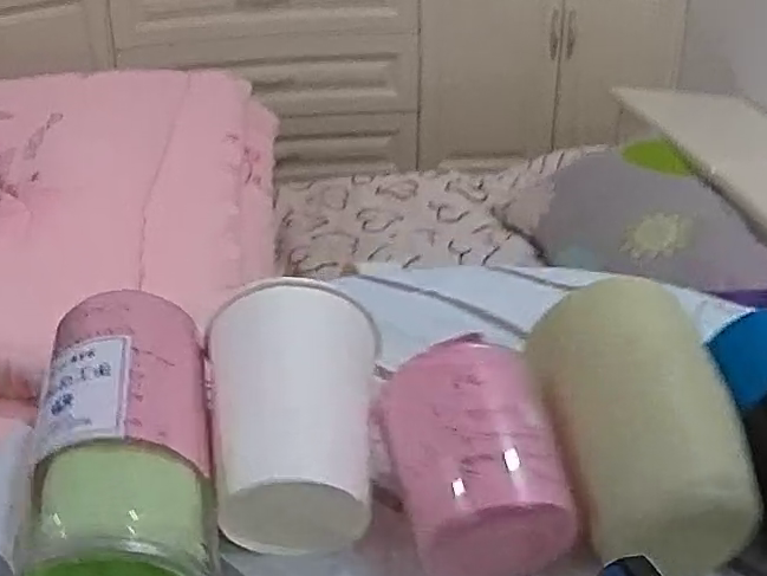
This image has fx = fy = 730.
Query: Listing them left to right as the camera sees them, which should I name first, the pink cup seen at (474, 463) or the pale green cup seen at (639, 421)?
Result: The pink cup.
Query: Reading this photo left to right like a line of text, which comes first, the pale green cup seen at (639, 421) or the white paper cup seen at (291, 415)?
Result: The white paper cup.
Query: If you stood facing the lens, would the pink cup seen at (474, 463) be on your right compared to the white paper cup seen at (291, 415)?
Result: No.
